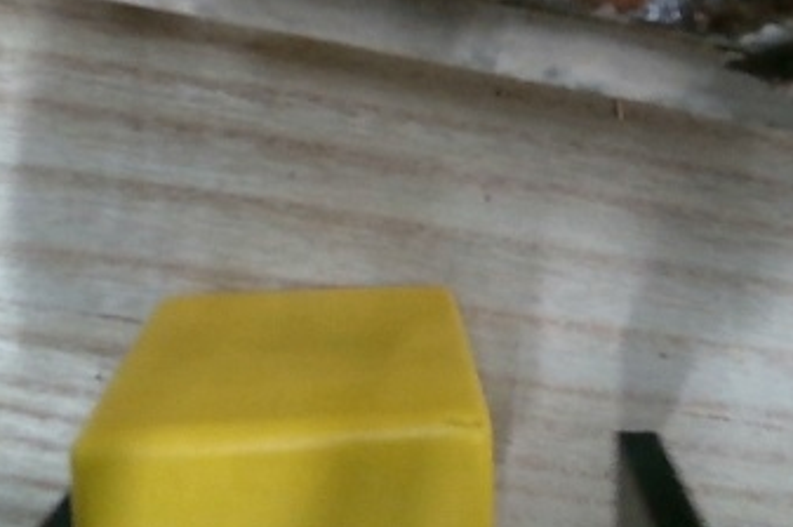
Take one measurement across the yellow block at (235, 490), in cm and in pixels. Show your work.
Actual size: about 4.8 cm
Opposite edges: (74, 490), (490, 490)
Apparent size = 490 - 74 = 416 px
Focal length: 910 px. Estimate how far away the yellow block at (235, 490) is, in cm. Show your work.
Distance from the camera = focal length * actual size / apparent size = 910 * 4.8 / 416 = 10.5 cm
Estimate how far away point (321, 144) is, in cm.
15.1
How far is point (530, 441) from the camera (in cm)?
16.3
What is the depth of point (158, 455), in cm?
10.3
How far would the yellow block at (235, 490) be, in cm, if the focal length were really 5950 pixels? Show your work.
Distance from the camera = focal length * actual size / apparent size = 5950 * 4.8 / 416 = 68.7 cm
